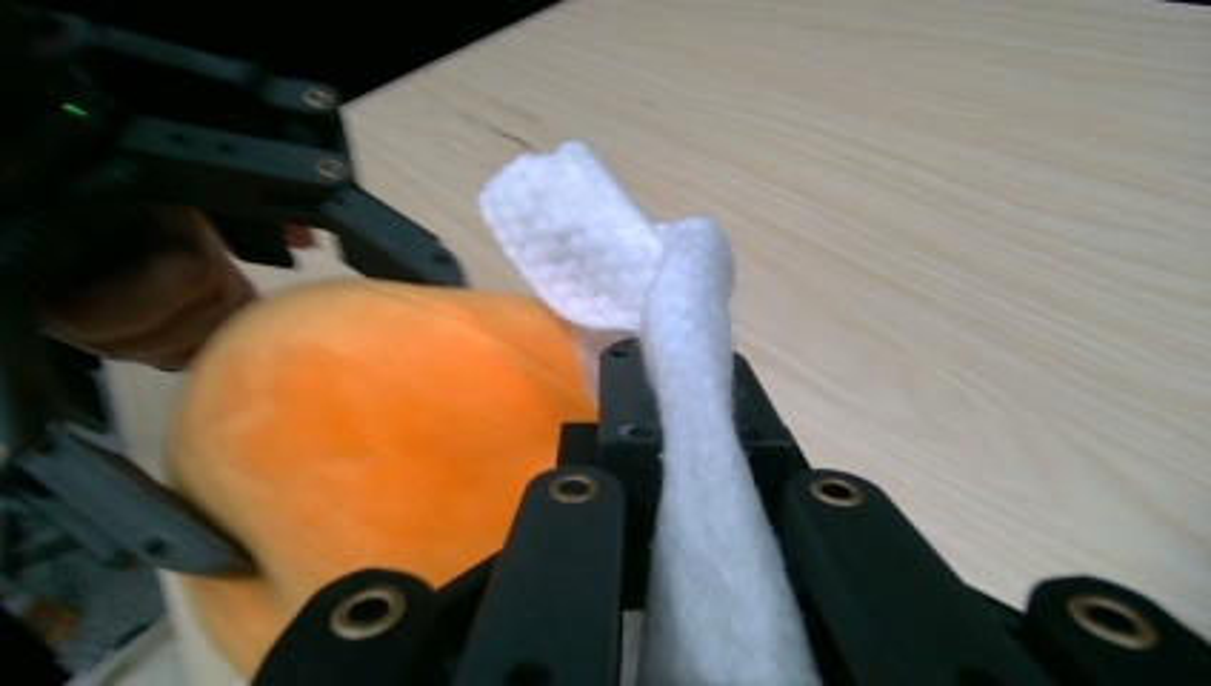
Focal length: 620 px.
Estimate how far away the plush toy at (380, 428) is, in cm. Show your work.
True span ≈ 7.4 cm
Opposite edges: (206, 511), (575, 337)
Apparent span = √((575 - 206)² + (511 - 337)²) = 408 px
Depth = focal length × true span / apparent span = 620 × 7.4 / 408 = 11.2 cm
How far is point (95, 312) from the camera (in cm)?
15.4
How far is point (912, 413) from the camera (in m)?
0.21
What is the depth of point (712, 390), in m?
0.08
